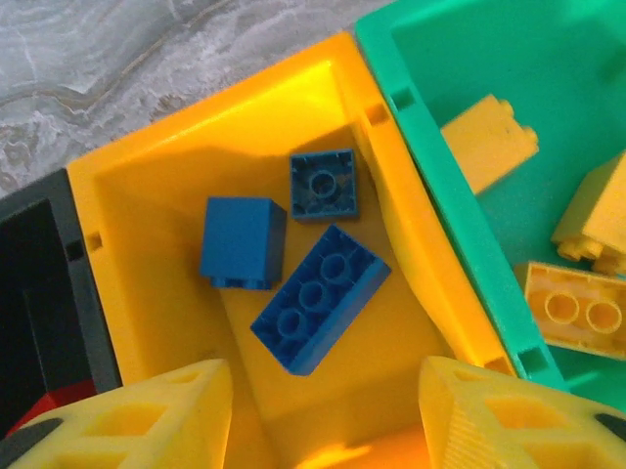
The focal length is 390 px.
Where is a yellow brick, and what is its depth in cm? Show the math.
Location: (487, 144)
Opposite edges: (468, 110), (510, 171)
Size in the image = √((510 − 468)² + (171 − 110)²) = 74 px
Real size ≈ 3.2 cm
Distance = focal length × real size / size in the image = 390 × 3.2 / 74 = 16.9 cm
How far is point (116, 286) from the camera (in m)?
0.138
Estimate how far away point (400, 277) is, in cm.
19.2
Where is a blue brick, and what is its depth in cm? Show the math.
Location: (337, 277)
Opposite edges: (275, 356), (362, 246)
Size in the image = √((362 − 275)² + (356 − 246)²) = 140 px
Real size ≈ 5.7 cm
Distance = focal length × real size / size in the image = 390 × 5.7 / 140 = 15.9 cm
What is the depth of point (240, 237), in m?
0.178
